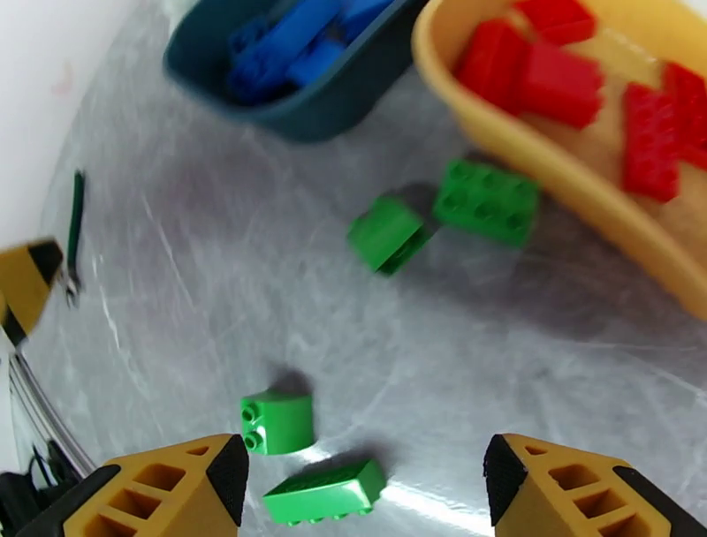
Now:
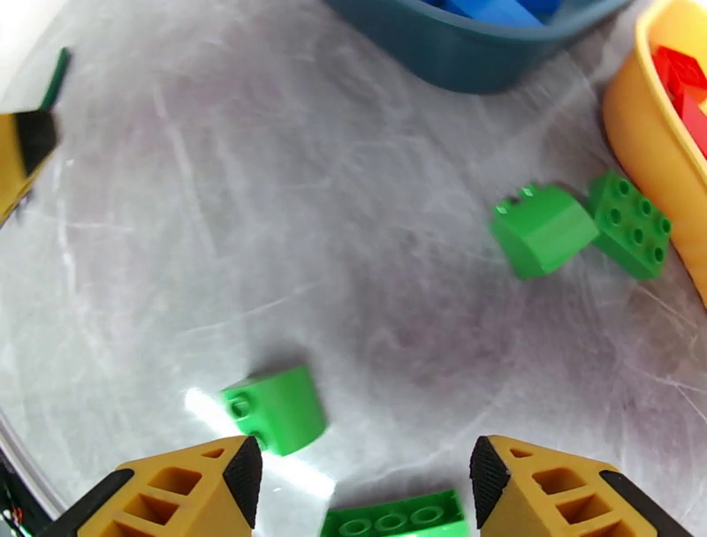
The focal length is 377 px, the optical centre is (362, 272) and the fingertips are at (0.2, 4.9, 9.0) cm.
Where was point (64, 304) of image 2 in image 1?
[114, 356]
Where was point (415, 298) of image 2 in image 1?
[312, 308]
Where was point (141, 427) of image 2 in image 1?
[171, 431]
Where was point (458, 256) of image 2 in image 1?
[337, 270]
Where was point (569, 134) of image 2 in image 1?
[425, 136]
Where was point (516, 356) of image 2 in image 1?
[399, 341]
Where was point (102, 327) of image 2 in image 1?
[139, 366]
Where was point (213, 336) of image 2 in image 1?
[201, 357]
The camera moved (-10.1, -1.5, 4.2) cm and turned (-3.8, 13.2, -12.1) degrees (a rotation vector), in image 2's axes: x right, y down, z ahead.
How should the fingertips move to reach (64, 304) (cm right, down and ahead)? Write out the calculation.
In image 1: (114, 356)
Lens distortion: too large to triangulate
Depth by eye ≈ 16.9 cm
Right of the camera ≈ -18.2 cm
Down from the camera ≈ 2.0 cm
Offset = (right, down, depth) − fingertips = (-18.2, 2.0, 16.9) − (0.2, 4.9, 9.0) = (-18.4, -2.9, 7.9) cm
If I closed now, would that point be between the fingertips? no
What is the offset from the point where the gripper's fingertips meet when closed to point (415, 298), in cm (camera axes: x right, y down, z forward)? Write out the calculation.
In image 1: (312, 308)
Lens distortion: small
Corrected for the turn = (312, 308) rotated by (3.8, -13.2, 12.1) degrees = (216, 263)
Parallax in x = 216 − 415 = -199 px
Pixels from centre = 216 − 362 = -146 px
Depth = (focal length × move right − pixels from centre × move ahead) ÷ parallax = (377 × (-10.1) − (-146) × 4.2) ÷ (-199) = (-3807.7 − (-613.2)) ÷ (-199) = -3194.5 ÷ (-199) = 16.1 cm
Right of the camera = (x − centre x) × depth ÷ focal length = (415 − 362) × 16.1 ÷ 377 = 2.3 cm
Down from the camera = (y − centre y) × depth ÷ focal length = (298 − 272) × 16.1 ÷ 377 = 1.1 cm
Offset = (right, down, depth) − fingertips = (2.3, 1.1, 16.1) − (0.2, 4.9, 9.0) = (2.1, -3.8, 7.1) cm
If I closed now, would that point be between the fingertips? no
